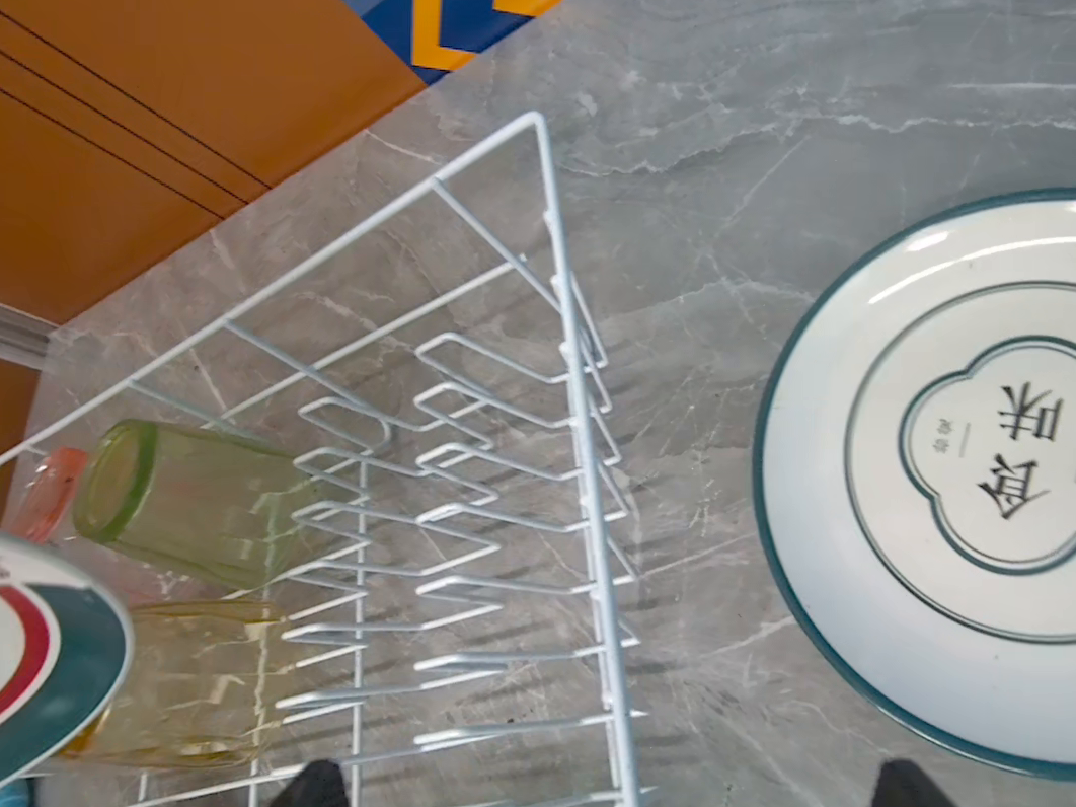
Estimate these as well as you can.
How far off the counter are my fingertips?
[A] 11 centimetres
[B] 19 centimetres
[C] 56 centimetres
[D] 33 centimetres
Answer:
[B] 19 centimetres
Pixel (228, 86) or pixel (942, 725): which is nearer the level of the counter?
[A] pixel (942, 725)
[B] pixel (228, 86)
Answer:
[A] pixel (942, 725)
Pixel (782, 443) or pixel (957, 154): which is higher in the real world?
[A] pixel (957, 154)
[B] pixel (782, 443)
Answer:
[B] pixel (782, 443)
